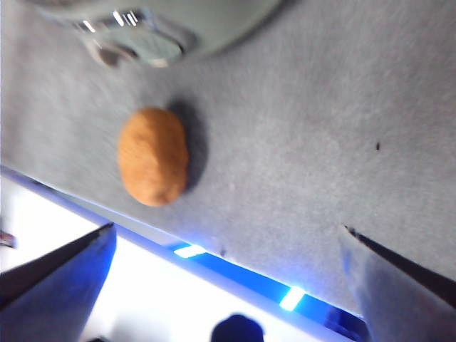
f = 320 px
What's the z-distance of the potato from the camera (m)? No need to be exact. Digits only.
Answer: 0.28
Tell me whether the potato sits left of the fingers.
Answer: yes
